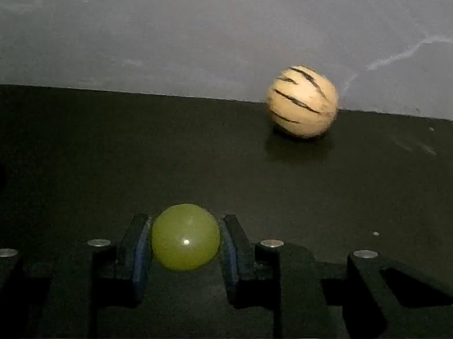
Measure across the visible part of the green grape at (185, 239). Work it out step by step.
Actual size ≈ 2.4 cm
Endpoints: (185, 204), (185, 270)
Apparent size = 270 - 204 = 66 px
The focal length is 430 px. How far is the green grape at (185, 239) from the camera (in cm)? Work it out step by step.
Distance = focal length × actual size / apparent size = 430 × 2.4 / 66 = 15.6 cm
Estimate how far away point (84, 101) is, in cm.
37.0
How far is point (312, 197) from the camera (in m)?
0.279
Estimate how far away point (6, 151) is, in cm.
32.6
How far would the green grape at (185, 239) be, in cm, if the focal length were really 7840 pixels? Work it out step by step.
Distance = focal length × actual size / apparent size = 7840 × 2.4 / 66 = 285.1 cm
